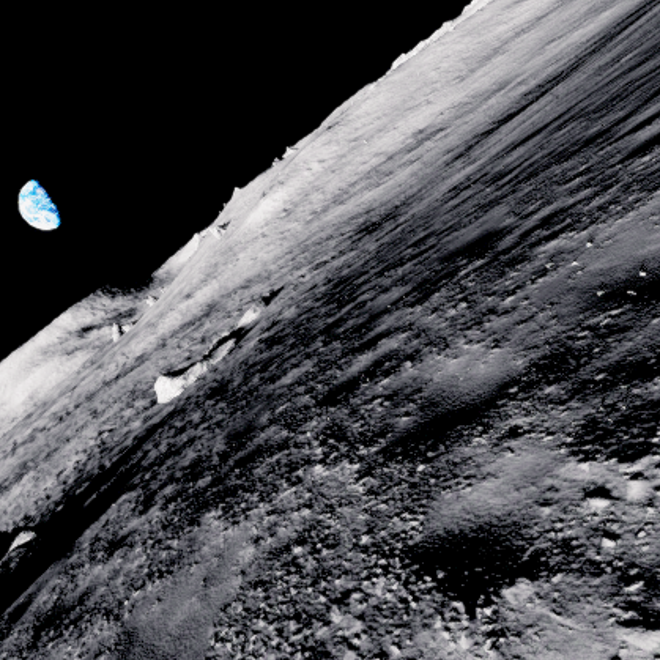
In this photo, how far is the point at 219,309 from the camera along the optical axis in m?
45.7

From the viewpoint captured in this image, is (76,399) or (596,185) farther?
(76,399)

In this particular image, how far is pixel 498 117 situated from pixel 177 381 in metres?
23.3

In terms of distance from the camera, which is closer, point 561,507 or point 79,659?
point 561,507

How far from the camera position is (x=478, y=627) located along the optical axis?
1.85 meters

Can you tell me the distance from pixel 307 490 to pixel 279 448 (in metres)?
1.42

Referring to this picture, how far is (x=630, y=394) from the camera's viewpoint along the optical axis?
223 centimetres

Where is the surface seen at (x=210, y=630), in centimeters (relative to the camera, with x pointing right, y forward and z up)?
(-72, 318, -182)

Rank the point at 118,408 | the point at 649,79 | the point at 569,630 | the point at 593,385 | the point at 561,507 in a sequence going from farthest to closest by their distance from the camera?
the point at 118,408 → the point at 649,79 → the point at 593,385 → the point at 561,507 → the point at 569,630

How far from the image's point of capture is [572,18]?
42.2m

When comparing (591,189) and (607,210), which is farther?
(591,189)

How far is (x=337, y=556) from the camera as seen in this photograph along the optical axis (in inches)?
112

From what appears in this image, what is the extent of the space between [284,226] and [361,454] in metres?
59.5

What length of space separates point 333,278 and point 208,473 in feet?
42.0

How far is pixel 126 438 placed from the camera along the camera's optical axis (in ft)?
76.0

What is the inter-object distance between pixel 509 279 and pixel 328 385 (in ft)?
8.01

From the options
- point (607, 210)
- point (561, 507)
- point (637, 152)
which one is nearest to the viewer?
point (561, 507)

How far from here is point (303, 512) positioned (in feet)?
11.8

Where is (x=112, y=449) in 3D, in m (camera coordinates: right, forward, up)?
(-9.78, 23.57, -5.35)

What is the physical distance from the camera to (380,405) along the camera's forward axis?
422 cm

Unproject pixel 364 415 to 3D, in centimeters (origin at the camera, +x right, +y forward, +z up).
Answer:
(30, 430, -71)

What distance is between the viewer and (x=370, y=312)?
7.73 metres

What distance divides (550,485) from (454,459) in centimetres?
72
